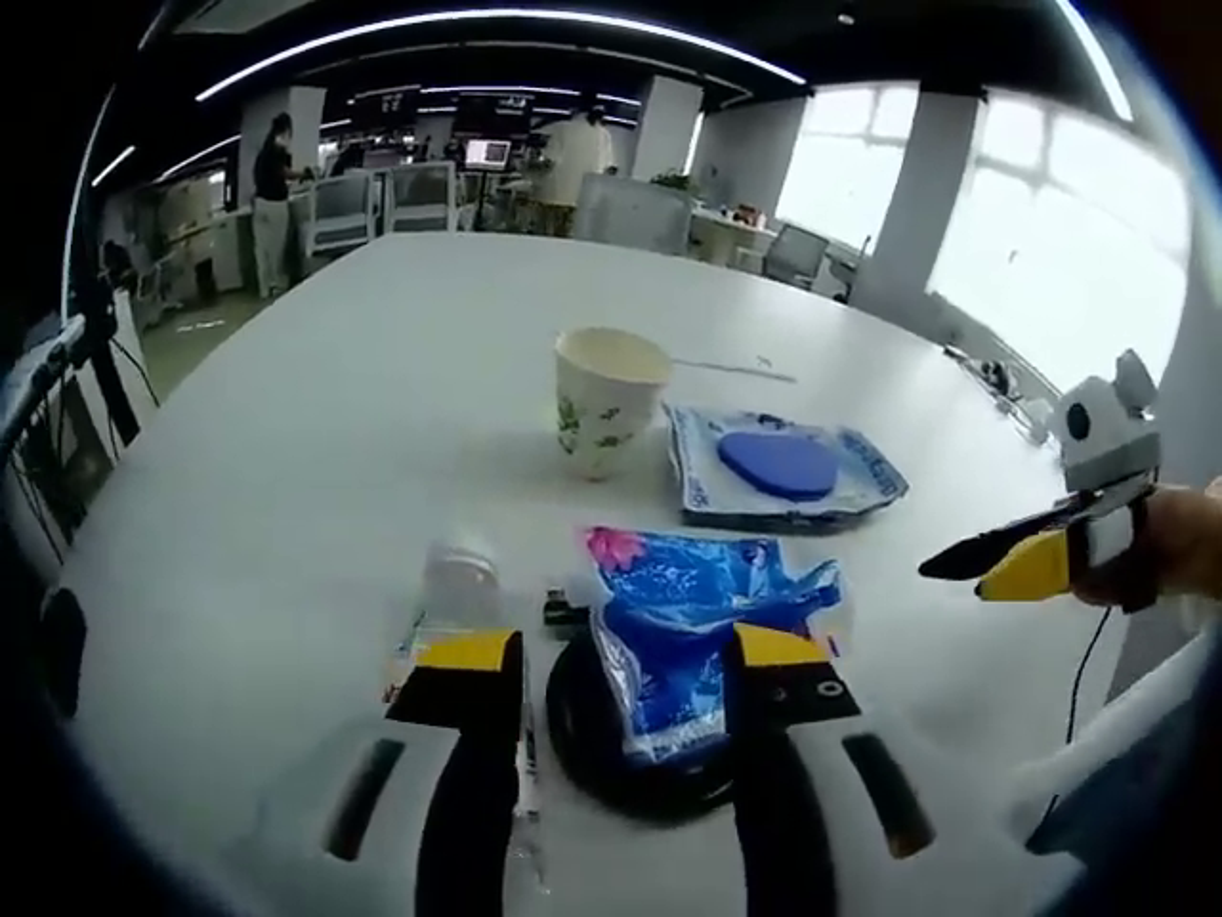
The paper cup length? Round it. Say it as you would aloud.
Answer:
nine centimetres
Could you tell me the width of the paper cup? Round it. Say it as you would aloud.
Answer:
six centimetres
